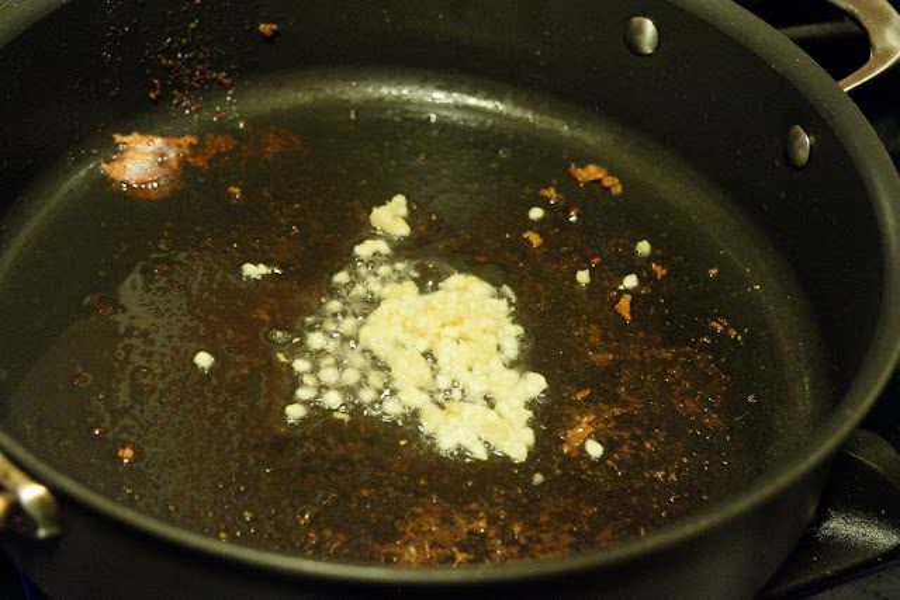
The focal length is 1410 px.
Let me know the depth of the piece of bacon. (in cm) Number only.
49.4
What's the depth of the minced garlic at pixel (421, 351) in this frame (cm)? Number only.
43.0
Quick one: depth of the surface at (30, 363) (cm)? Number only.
43.1
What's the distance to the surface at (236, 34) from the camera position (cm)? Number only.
51.0
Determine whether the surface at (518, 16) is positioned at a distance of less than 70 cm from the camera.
Yes
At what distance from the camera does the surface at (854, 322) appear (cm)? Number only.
44.1
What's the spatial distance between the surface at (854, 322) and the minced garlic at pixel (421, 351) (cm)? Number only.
13.6
